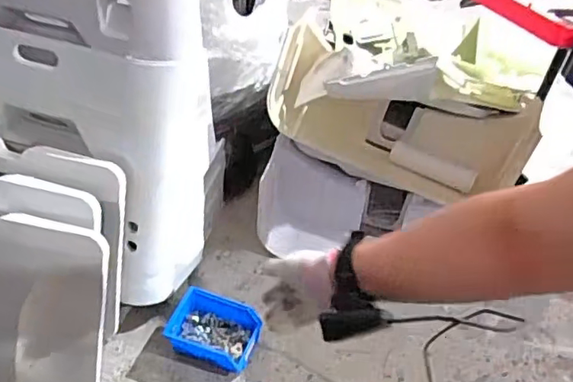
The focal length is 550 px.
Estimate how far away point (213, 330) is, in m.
0.930
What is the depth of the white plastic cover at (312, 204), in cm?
111.0
